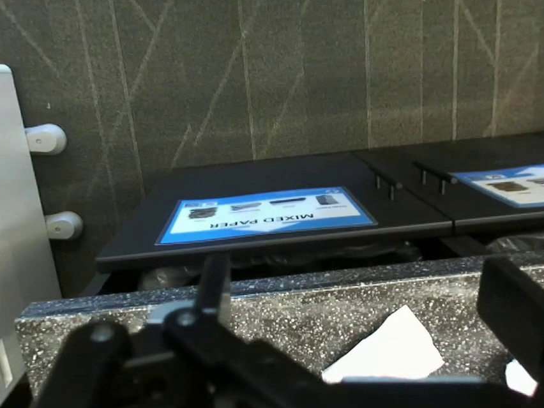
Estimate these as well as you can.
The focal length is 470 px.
Where in the image do you see a tissue, and how far from the camera (in cm)? Don't guess: give 'unknown' if it isn't shown. -> (394, 351), 40.8 cm
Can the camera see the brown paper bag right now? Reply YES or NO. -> NO.
